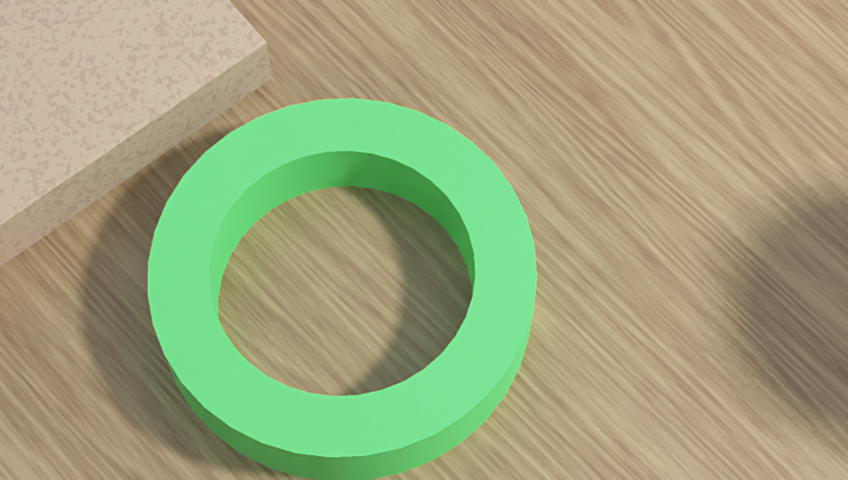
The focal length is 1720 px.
[INFO] the surface at <521, 303> observed depth: 486 millimetres
[INFO] the surface at <263, 46> observed depth: 522 millimetres
[INFO] the surface at <182, 335> observed depth: 482 millimetres
[INFO] the surface at <114, 175> observed depth: 520 millimetres
